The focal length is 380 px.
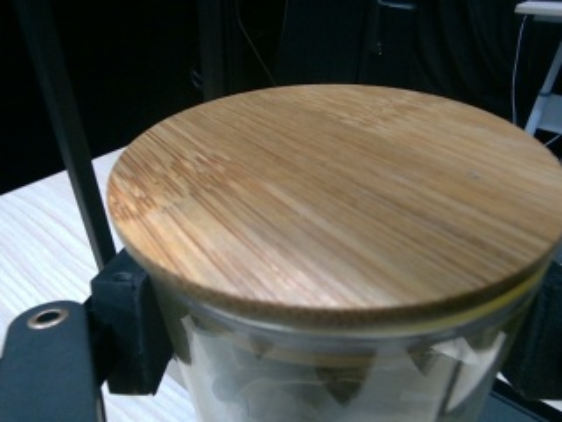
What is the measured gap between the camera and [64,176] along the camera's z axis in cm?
45.0

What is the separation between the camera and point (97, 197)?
207 millimetres

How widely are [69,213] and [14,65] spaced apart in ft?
2.426

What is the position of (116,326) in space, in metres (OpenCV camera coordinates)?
(-0.031, 0.021, 0.071)

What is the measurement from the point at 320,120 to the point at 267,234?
43 millimetres

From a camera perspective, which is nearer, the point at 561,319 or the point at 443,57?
the point at 561,319

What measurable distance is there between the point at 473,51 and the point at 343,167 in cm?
203.5

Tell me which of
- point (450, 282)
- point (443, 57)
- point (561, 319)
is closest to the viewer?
point (450, 282)

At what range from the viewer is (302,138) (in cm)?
8.2

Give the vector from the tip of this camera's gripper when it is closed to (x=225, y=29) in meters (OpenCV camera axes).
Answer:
(-0.045, -0.120, 0.126)

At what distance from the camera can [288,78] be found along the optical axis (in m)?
1.609

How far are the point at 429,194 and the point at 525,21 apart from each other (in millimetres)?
1929

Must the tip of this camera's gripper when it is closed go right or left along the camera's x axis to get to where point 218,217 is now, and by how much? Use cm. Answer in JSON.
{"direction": "left", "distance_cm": 2.1}

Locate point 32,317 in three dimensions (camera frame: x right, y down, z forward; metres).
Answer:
(-0.043, 0.019, 0.067)

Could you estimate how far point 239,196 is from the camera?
65 millimetres

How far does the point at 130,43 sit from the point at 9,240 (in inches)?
42.43

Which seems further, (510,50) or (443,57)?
(443,57)

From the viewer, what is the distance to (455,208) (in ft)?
0.194

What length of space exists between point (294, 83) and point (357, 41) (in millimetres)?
307

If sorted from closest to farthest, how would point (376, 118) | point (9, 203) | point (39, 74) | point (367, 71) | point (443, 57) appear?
point (376, 118) → point (39, 74) → point (9, 203) → point (367, 71) → point (443, 57)

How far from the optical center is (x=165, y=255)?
5.4cm

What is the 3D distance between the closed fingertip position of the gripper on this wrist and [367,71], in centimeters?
155.5

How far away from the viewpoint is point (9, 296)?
29.7 cm

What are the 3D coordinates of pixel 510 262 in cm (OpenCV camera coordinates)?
(3.0, 0.7, 4.9)

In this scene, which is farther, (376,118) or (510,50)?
(510,50)

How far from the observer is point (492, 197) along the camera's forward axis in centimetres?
6.1

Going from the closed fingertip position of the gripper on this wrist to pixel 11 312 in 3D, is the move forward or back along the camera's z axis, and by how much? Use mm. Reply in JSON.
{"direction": "forward", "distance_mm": 172}
